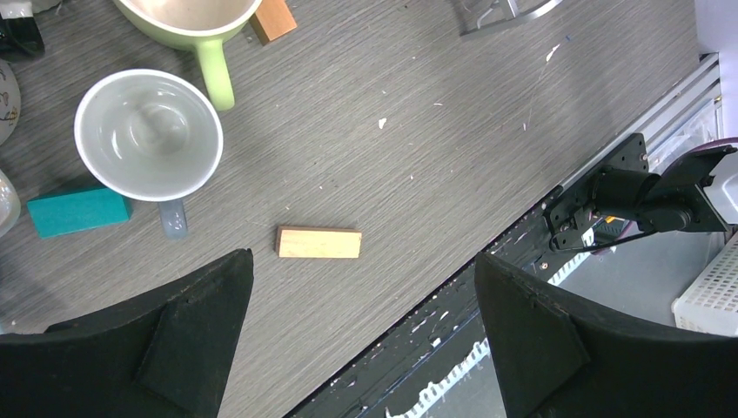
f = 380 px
Operator: Where should a robot be, left or right of the white mug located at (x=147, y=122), to push it away from the side edge of the picture it's nearest?
Robot: Left.
Operator: To shift a digital zoom from framing the wooden block located at (x=305, y=243) to framing the teal block located at (x=77, y=211), which horizontal direction must the view pan in the image, left or right?
Robot: Left.
Operator: If this photo were printed as a transparency, would the white mug appear on the left or right when viewed face-up?
Robot: Left.
Operator: If this photo were rotated 90 degrees counterclockwise, would the wooden block located at (x=305, y=243) end up above or below the teal block located at (x=77, y=211)?
Robot: Above.
